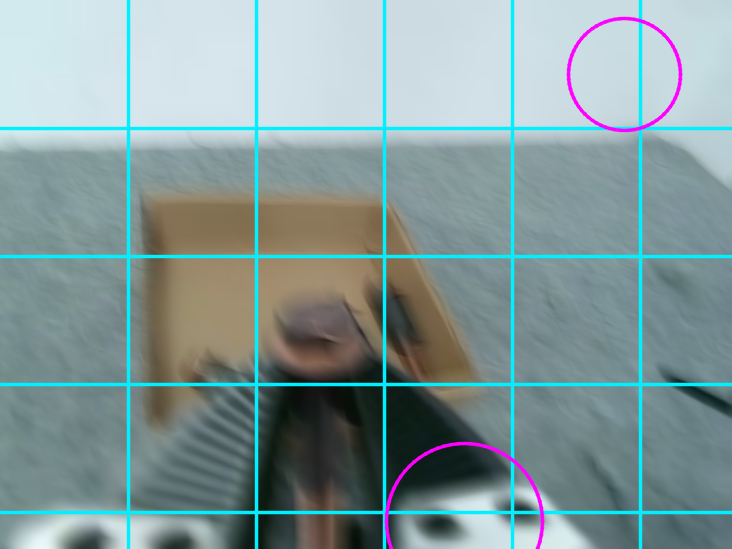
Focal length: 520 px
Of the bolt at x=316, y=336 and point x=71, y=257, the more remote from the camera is point x=71, y=257.
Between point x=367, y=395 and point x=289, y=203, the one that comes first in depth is point x=367, y=395.
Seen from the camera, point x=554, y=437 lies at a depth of 30cm.
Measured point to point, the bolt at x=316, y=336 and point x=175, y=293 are 22cm apart.
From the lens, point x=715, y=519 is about 28cm away.
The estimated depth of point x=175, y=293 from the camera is 30cm.
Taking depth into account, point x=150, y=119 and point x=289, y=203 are 15cm apart.
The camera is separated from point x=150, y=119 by 40cm.
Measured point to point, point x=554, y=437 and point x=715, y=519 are 10cm apart.
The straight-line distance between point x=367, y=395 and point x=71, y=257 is 28cm.
